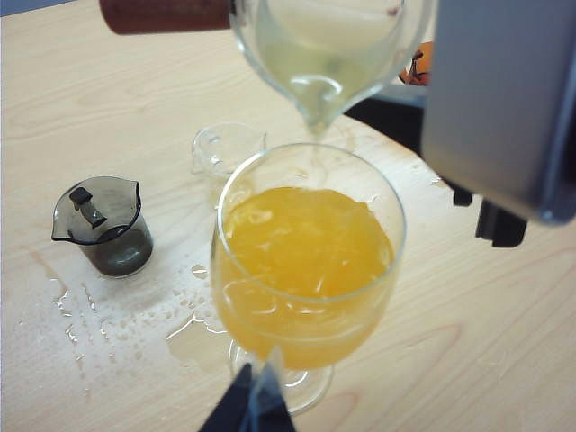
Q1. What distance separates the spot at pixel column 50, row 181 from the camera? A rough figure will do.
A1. about 15 inches

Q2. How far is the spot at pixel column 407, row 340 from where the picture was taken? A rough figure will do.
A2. about 13 inches

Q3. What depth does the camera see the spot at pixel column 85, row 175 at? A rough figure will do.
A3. about 15 inches

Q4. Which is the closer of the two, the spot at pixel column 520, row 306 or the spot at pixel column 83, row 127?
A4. the spot at pixel column 520, row 306

